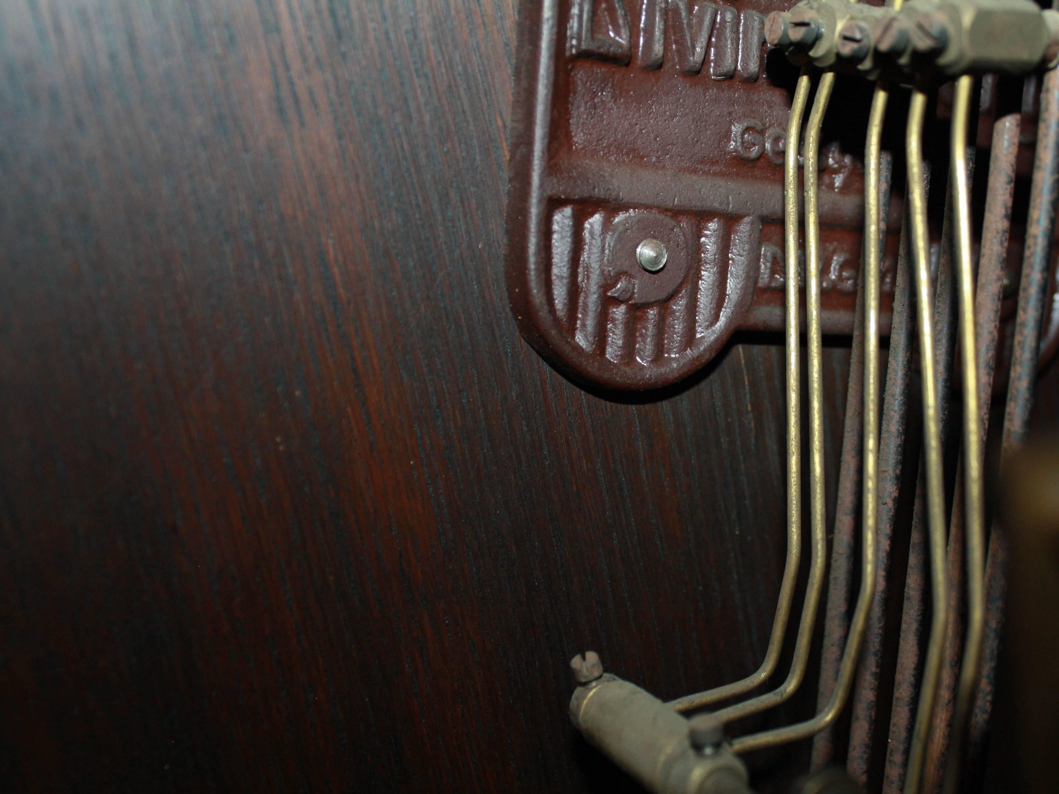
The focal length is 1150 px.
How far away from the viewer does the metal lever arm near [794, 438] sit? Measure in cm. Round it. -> I'd estimate 18 centimetres.
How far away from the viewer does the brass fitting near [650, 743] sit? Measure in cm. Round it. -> I'd estimate 16 centimetres.
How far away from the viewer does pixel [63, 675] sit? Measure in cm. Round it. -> I'd estimate 15 centimetres.
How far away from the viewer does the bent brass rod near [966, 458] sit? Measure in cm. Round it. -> I'd estimate 16 centimetres.
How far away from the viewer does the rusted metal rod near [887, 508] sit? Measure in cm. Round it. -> I'd estimate 18 centimetres.
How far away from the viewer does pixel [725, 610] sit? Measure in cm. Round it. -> I'd estimate 21 centimetres.
